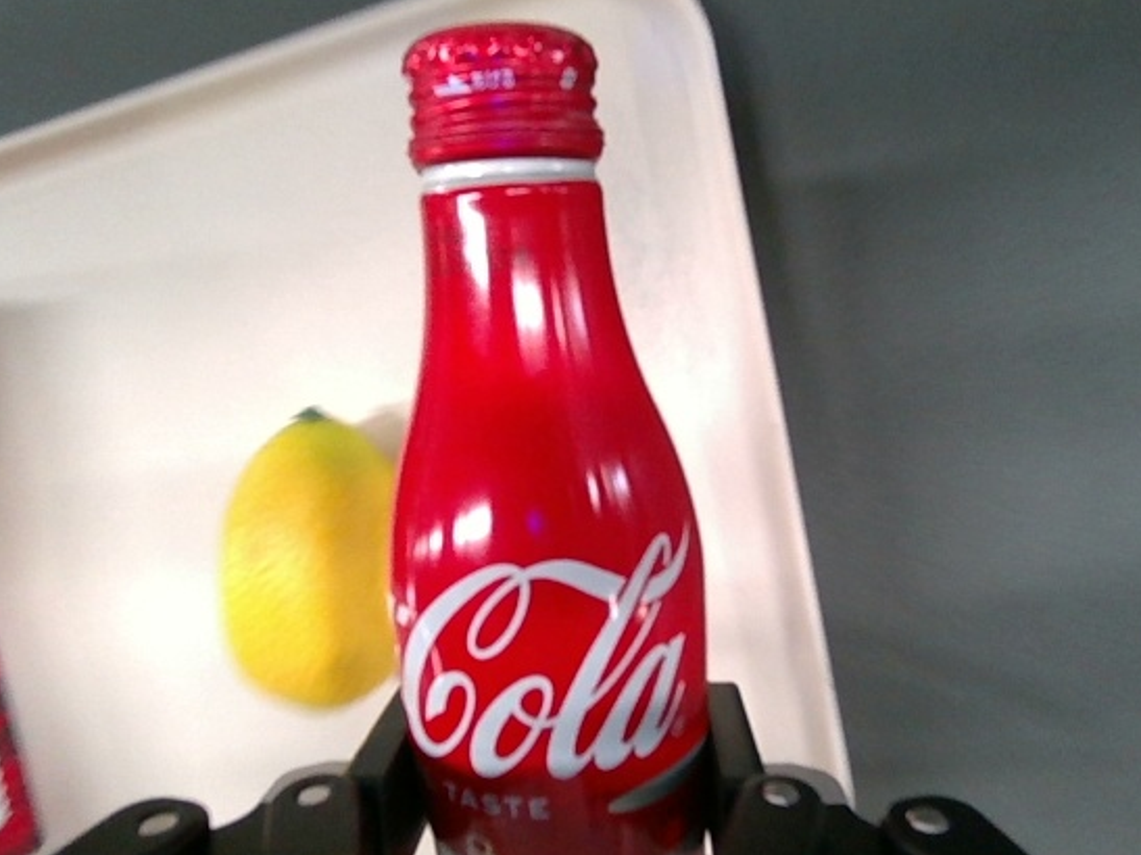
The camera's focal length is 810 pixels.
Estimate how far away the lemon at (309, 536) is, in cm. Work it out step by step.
True size ~ 8.2 cm
Endpoints: (303, 705), (314, 407)
Size in the image = sqrt((314 - 303)**2 + (705 - 407)**2) = 298 px
Depth = focal length * true size / size in the image = 810 * 8.2 / 298 = 22.3 cm
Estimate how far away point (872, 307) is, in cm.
21.5
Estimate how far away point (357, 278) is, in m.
0.242
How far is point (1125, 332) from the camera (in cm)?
20.3
